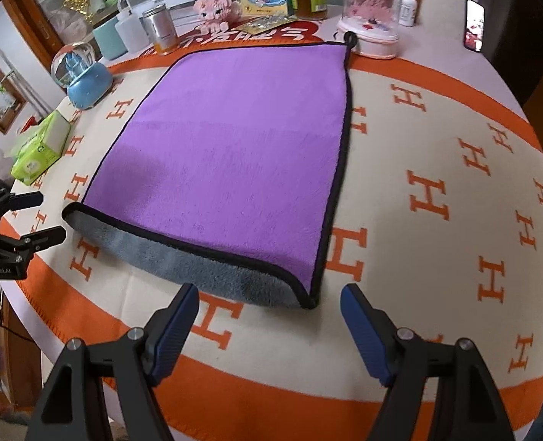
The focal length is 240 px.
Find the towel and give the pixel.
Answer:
(230,152)

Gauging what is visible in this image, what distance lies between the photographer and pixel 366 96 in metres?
0.24

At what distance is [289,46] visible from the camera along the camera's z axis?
0.925 feet

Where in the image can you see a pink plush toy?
(217,9)

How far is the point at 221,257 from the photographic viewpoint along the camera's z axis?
0.536 ft

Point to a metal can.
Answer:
[160, 28]

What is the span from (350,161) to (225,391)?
230mm

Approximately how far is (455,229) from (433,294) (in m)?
0.07

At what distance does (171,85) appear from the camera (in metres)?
0.28

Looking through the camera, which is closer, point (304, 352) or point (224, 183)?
point (304, 352)

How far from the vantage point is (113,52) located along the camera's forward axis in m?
0.39

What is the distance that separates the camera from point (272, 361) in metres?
0.15

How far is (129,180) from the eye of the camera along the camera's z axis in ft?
0.75

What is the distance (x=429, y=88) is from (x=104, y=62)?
0.78 m

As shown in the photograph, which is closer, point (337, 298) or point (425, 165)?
point (337, 298)

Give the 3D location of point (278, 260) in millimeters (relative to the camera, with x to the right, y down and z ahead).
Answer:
(6, 31, 179)

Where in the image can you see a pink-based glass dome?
(371,12)

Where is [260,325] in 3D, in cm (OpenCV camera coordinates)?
(-0.9, 8.0, 16.6)

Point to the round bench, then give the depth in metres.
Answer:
(440, 198), 0.184 metres

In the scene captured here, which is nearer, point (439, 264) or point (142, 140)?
point (439, 264)

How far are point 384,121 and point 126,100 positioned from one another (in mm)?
391

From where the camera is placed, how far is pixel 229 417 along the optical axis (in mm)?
138
